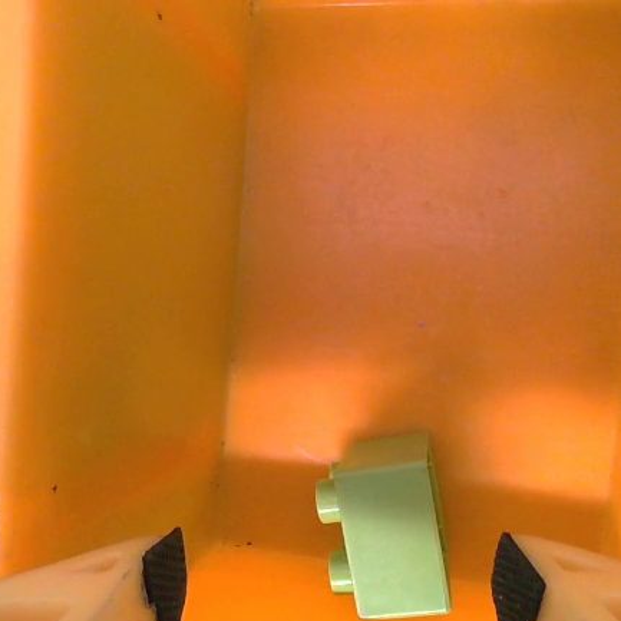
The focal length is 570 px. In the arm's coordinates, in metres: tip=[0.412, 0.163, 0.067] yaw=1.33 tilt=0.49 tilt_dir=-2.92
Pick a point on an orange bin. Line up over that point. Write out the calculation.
Orange bin: pixel (449, 215)
Going straight down, the gripper lands at: (361, 523)
Offset right in the image ≈ 0.016 m
Offset up in the image ≈ 0.068 m
Image right, in the arm's axes = (cos(yaw), sin(yaw)) = (cos(1.33), sin(1.33)) = (0.238, 0.971)
Image up, in the arm's axes = (-sin(yaw), cos(yaw)) = (-0.971, 0.238)
Move = offset right * image right + offset up * image up = 0.016 * (0.238, 0.971) + 0.068 * (-0.971, 0.238) = (-0.062, 0.032) m
Target = tip + move = (0.412, 0.163) + (-0.062, 0.032) = (0.350, 0.195) m
Length of the move = sqrt((-0.062)^2 + 0.032^2) = 0.070 m
Lined up before moving (within 0.02 m)? 0.070 >= 0.02, so no
